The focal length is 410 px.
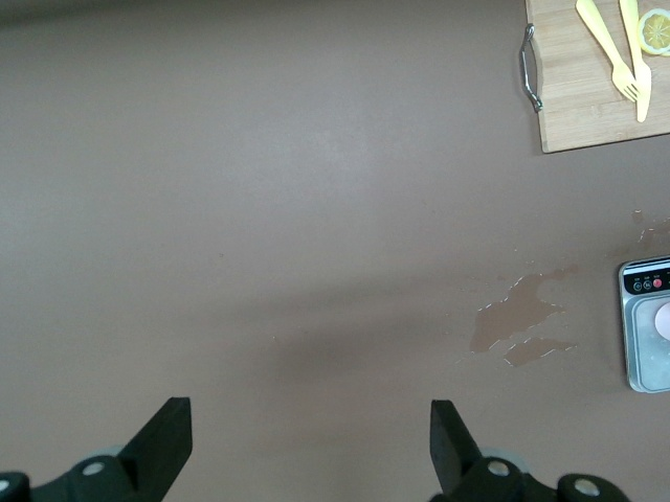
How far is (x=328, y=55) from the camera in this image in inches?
22.19

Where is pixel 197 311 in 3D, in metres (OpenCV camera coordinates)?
(-0.210, 0.083, 0.604)

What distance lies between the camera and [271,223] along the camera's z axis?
59.1cm

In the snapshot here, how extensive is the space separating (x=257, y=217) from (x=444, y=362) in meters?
0.357

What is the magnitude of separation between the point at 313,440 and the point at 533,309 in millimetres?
394

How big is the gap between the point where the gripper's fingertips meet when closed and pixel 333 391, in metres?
0.481

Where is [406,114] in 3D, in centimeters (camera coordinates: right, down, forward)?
(9.7, -20.1, 57.5)

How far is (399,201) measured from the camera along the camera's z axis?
1.935 ft

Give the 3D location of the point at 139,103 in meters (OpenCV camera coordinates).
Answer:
(-0.280, -0.215, 0.567)

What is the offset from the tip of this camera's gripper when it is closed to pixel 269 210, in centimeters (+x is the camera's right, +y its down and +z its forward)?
(-8.9, -12.7, 42.4)

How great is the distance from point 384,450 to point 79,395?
480 mm

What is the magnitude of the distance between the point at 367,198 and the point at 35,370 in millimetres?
567

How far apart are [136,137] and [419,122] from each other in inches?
15.84

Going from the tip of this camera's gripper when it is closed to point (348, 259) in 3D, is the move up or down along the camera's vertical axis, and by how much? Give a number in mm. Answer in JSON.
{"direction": "up", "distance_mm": 56}

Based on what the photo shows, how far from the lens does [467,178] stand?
58.7 cm

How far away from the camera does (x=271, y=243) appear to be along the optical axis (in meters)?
0.594

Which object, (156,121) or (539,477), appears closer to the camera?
(156,121)

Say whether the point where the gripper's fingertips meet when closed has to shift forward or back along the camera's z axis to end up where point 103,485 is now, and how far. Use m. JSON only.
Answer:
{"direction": "back", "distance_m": 0.068}

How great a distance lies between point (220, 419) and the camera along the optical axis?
625 mm

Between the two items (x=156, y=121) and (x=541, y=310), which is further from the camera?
(x=541, y=310)

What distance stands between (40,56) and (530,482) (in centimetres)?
72.9

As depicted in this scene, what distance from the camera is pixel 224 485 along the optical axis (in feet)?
2.091

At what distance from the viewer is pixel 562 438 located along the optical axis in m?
0.637

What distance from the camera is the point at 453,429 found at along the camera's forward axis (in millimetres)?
126

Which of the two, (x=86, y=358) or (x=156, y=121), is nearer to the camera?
(x=156, y=121)
